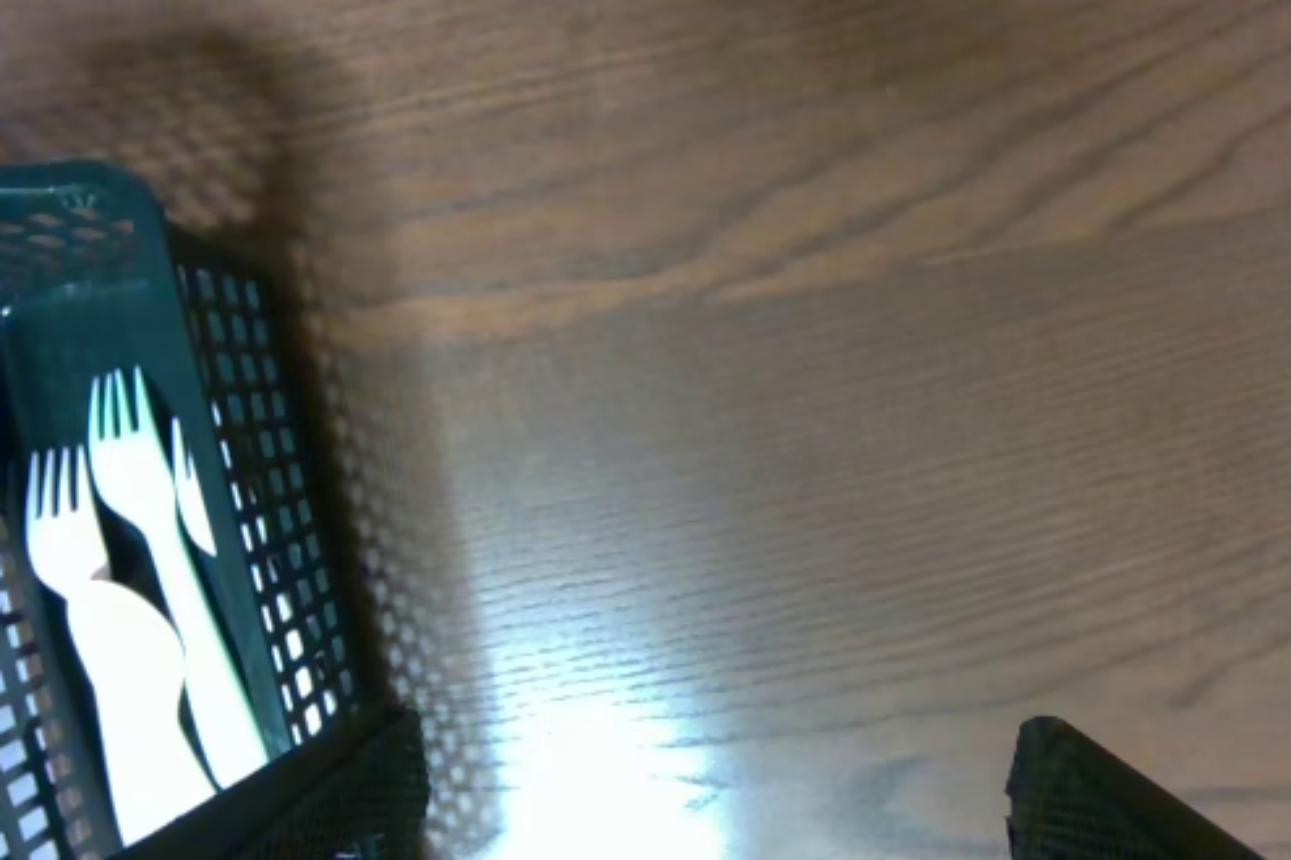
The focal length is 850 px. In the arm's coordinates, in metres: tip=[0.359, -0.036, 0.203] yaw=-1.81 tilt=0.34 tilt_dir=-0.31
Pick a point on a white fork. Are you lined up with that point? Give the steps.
White fork: at (129, 652)
Spot straight below the gripper: (699, 508)
Offset right in the picture: about -0.202 m
Offset up in the picture: about -0.051 m
Picture right, in the arm's axes = (cos(yaw), sin(yaw)) = (cos(-1.81), sin(-1.81)) = (-0.237, -0.972)
Picture up, in the arm's axes = (-sin(yaw), cos(yaw)) = (0.972, -0.237)
Move = offset right * picture right + offset up * picture up = -0.202 * (-0.237, -0.972) + (-0.051) * (0.972, -0.237) = (-0.002, 0.208) m
Goal = tip + move = (0.359, -0.036) + (-0.002, 0.208) = (0.357, 0.172) m
Length of the move = sqrt((-0.002)^2 + 0.208^2) = 0.208 m
Lined up (within 0.02 m)? 0.208 >= 0.02, so no
